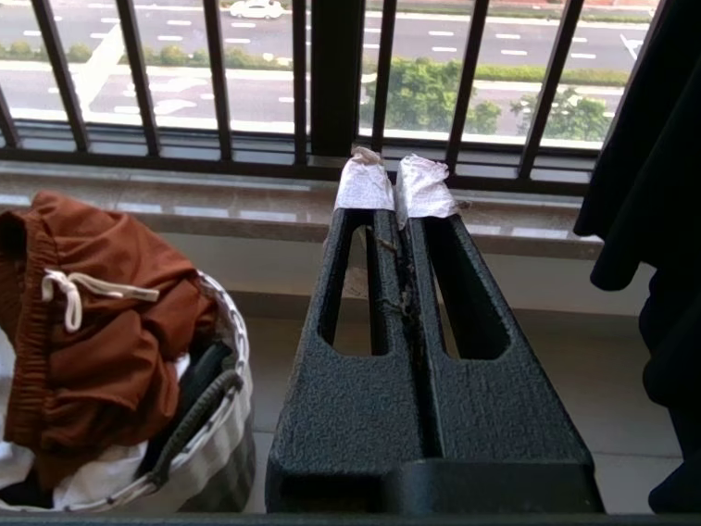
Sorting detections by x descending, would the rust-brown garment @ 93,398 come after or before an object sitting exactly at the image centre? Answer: after
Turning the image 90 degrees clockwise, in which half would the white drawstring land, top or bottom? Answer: top
